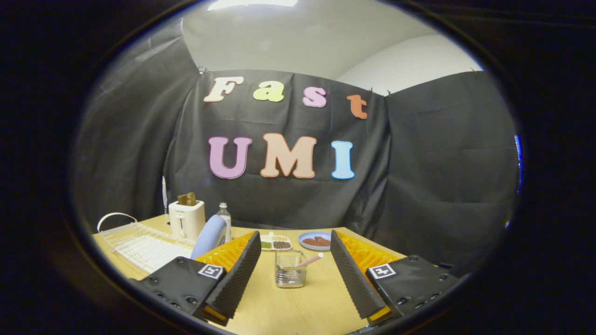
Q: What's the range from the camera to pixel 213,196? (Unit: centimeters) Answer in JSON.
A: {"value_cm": 86.5}
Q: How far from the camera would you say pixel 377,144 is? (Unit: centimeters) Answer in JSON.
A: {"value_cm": 105.3}
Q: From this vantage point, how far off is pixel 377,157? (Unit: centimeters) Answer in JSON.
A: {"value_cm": 107.9}
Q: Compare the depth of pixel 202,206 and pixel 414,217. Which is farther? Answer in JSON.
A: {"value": "pixel 414,217"}
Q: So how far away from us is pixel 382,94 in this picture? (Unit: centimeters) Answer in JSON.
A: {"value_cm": 122.0}
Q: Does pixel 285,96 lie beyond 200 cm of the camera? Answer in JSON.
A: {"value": false}
